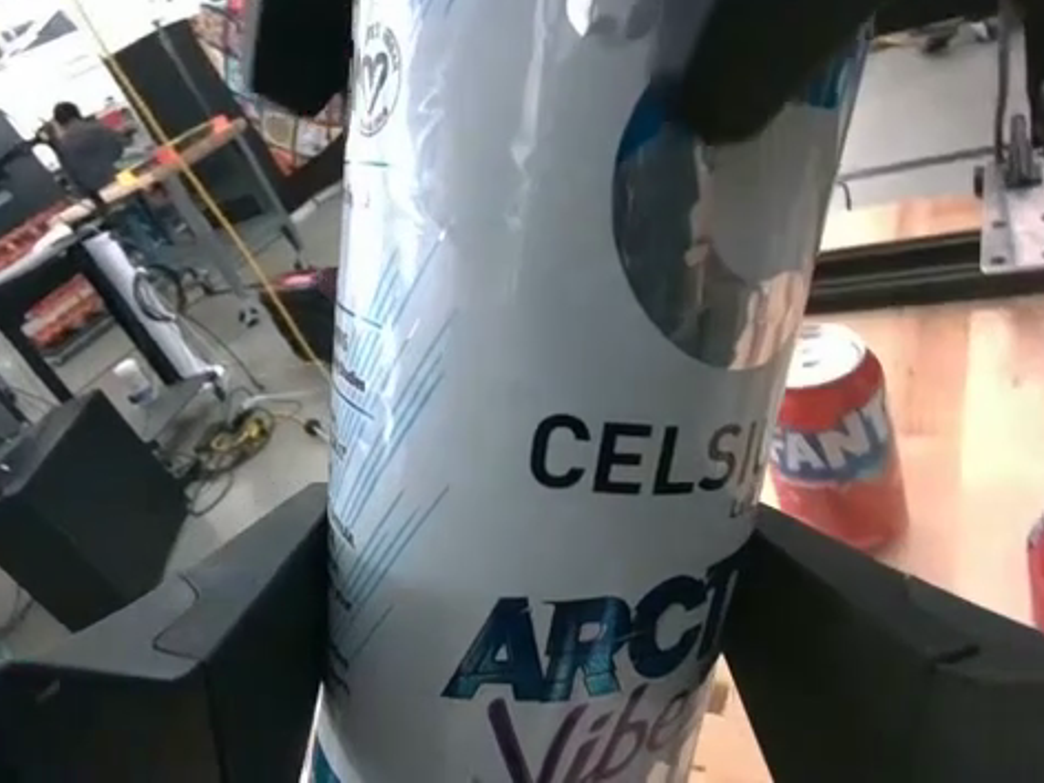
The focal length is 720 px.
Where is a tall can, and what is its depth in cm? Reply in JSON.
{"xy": [578, 248], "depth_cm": 6.3}
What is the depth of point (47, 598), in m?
2.154
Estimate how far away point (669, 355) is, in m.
0.067
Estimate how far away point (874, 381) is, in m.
0.349
